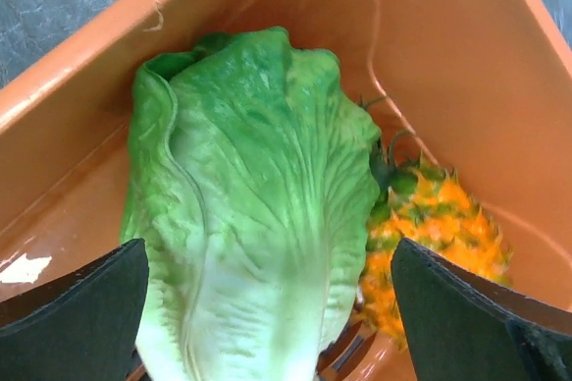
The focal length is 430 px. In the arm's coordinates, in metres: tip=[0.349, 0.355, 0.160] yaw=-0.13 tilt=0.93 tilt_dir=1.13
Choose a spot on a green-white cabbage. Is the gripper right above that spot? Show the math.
Green-white cabbage: pixel (252, 188)
Going straight down, the gripper lands at: (256, 242)
Gap right in the image ≈ -0.002 m
Gap up in the image ≈ 0.021 m
Image right, in the arm's axes = (cos(yaw), sin(yaw)) = (cos(-0.13), sin(-0.13)) = (0.992, -0.130)
Image up, in the arm's axes = (-sin(yaw), cos(yaw)) = (0.130, 0.992)
Move = gap right · image right + gap up · image up = -0.002 · (0.992, -0.130) + 0.021 · (0.130, 0.992) = (0.001, 0.021) m
New position = tip + move = (0.349, 0.355) + (0.001, 0.021) = (0.350, 0.376) m
Length of the move = √(0.001² + 0.021²) = 0.021 m
Lined up (within 0.02 m)? 0.021 ≥ 0.02, so no
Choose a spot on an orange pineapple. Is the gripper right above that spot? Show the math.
Orange pineapple: pixel (439, 222)
Going straight down, the gripper lands at: (256, 242)
Gap right in the image ≈ 0.106 m
Gap up in the image ≈ 0.004 m
Image right, in the arm's axes = (cos(yaw), sin(yaw)) = (cos(-0.13), sin(-0.13)) = (0.992, -0.130)
Image up, in the arm's axes = (-sin(yaw), cos(yaw)) = (0.130, 0.992)
Move = gap right · image right + gap up · image up = 0.106 · (0.992, -0.130) + 0.004 · (0.130, 0.992) = (0.106, -0.010) m
New position = tip + move = (0.349, 0.355) + (0.106, -0.010) = (0.455, 0.345) m
Length of the move = √(0.106² + (-0.010)²) = 0.106 m
Lined up (within 0.02 m)? 0.106 ≥ 0.02, so no
